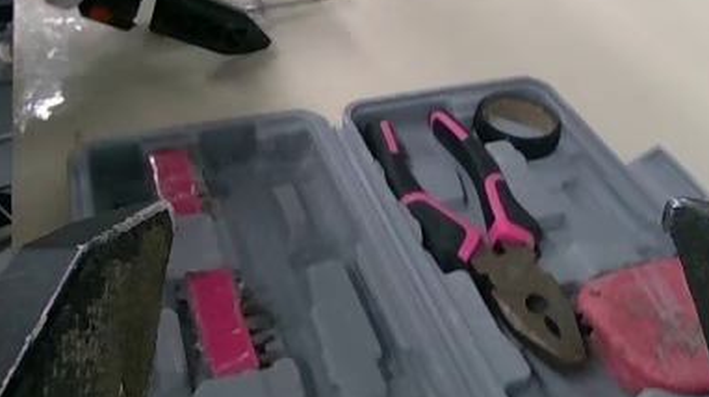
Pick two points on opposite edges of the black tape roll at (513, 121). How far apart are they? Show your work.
Actual size ≈ 4.4 cm
Endpoints: (477, 107), (560, 140)
Apparent size = √((560 − 477)² + (140 − 107)²) = 89 px
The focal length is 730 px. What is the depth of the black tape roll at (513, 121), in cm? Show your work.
Depth = focal length × actual size / apparent size = 730 × 4.4 / 89 = 36.1 cm
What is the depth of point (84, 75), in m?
0.403
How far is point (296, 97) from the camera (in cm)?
40.2
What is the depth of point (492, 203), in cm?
31.0
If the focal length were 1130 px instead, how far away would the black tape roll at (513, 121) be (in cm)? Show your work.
Depth = focal length × actual size / apparent size = 1130 × 4.4 / 89 = 55.9 cm
